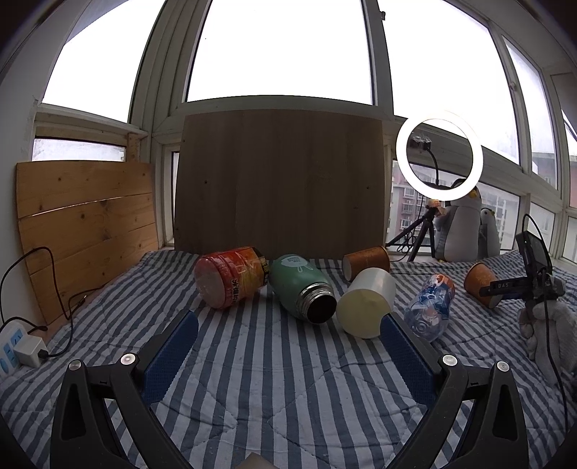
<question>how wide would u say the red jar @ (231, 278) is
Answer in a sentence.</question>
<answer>The physical width of the red jar @ (231, 278) comes out to 3.1 inches.</answer>
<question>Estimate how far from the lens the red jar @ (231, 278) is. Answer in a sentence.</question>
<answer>Along the camera's viewing axis, the red jar @ (231, 278) is 11.8 inches out.</answer>
